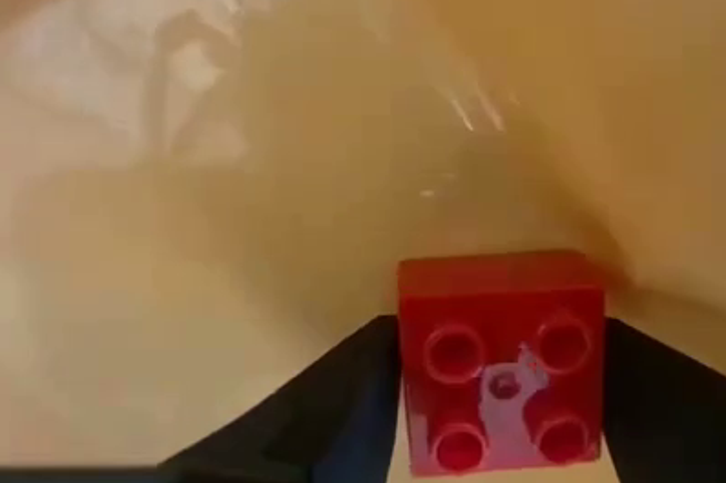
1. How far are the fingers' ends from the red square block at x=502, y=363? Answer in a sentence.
The red square block at x=502, y=363 is located 1.7 centimeters from the end effector's fingertips.
